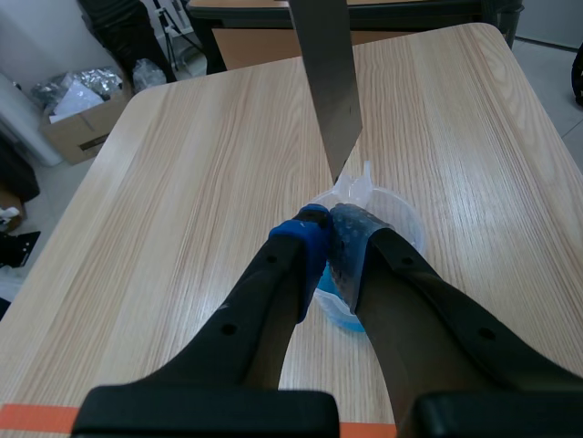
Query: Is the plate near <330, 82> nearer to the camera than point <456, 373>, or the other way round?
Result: Point <456, 373> is the nearer one.
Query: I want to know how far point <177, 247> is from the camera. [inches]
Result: 15.5 in.
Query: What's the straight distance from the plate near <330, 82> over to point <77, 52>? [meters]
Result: My estimate is 2.504 m.
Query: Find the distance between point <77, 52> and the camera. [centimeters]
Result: I'd estimate 207.6 cm.
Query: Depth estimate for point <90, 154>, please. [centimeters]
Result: About 205.9 cm.
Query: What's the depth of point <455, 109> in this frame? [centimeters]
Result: Estimated at 42.4 cm.
